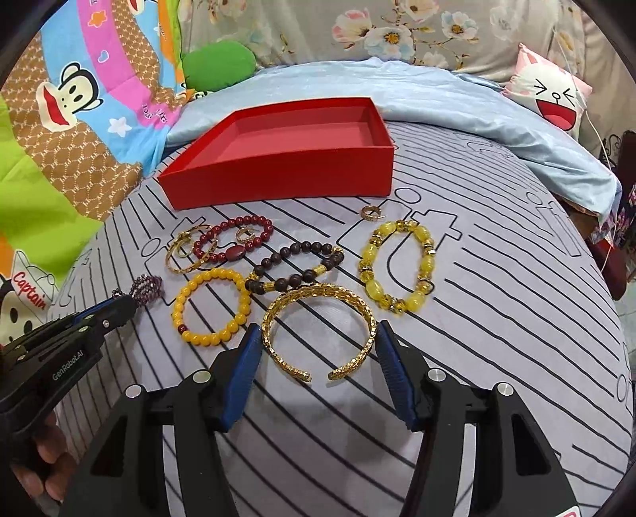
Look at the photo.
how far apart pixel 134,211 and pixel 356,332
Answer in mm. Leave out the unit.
331

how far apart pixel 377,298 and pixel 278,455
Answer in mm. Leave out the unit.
109

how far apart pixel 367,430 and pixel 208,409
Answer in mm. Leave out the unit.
82

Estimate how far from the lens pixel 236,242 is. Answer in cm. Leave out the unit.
20.0

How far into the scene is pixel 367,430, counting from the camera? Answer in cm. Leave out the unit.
10.3

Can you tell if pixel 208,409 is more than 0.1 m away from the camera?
No

